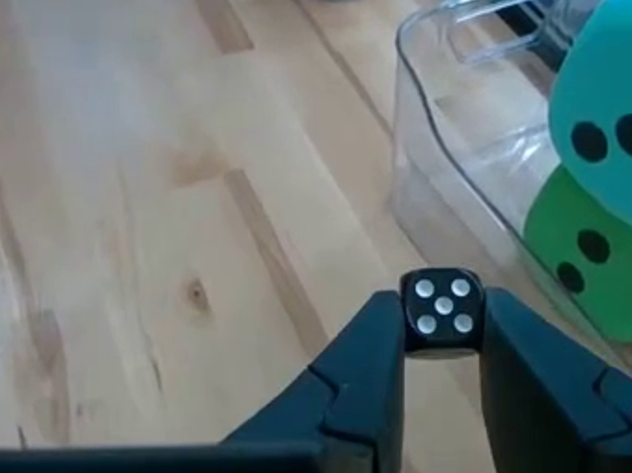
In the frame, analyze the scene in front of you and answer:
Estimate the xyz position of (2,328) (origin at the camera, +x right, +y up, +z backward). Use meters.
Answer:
(-0.137, -0.041, -0.289)

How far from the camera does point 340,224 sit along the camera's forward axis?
1.078ft

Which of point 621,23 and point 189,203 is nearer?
point 621,23

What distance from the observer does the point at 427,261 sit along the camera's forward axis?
31.6 centimetres

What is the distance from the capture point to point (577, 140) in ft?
0.731

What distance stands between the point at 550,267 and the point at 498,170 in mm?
90

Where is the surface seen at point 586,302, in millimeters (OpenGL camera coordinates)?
(127, -31, -274)

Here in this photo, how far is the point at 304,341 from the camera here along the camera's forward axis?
0.946 feet

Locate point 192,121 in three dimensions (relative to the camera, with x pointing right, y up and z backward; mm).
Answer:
(-71, 68, -368)

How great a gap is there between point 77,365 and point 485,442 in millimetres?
181

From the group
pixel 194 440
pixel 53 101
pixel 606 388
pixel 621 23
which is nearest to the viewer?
pixel 606 388

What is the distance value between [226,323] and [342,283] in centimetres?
5.9

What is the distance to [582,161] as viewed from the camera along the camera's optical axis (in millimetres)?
225

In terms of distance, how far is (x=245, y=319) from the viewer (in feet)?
0.965

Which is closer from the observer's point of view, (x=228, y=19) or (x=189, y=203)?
(x=189, y=203)

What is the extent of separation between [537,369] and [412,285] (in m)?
0.032

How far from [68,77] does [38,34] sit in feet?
0.157

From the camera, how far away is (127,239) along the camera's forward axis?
0.319 metres

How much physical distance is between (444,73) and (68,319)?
27.1 centimetres

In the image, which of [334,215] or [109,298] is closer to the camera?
[109,298]

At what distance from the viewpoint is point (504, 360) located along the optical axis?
0.088m

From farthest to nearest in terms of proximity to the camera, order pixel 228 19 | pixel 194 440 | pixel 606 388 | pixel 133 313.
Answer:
pixel 228 19 → pixel 133 313 → pixel 194 440 → pixel 606 388

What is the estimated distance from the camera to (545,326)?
0.087m
